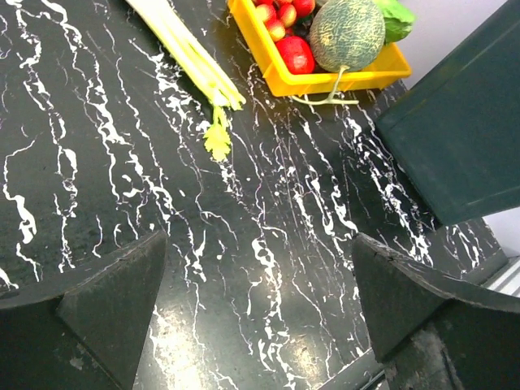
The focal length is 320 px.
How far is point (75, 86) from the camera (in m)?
0.402
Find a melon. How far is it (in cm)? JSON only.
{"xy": [347, 28], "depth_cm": 47.2}
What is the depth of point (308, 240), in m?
0.471
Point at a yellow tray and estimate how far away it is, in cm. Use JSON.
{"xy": [391, 67], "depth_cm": 71.4}
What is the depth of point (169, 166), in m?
0.416
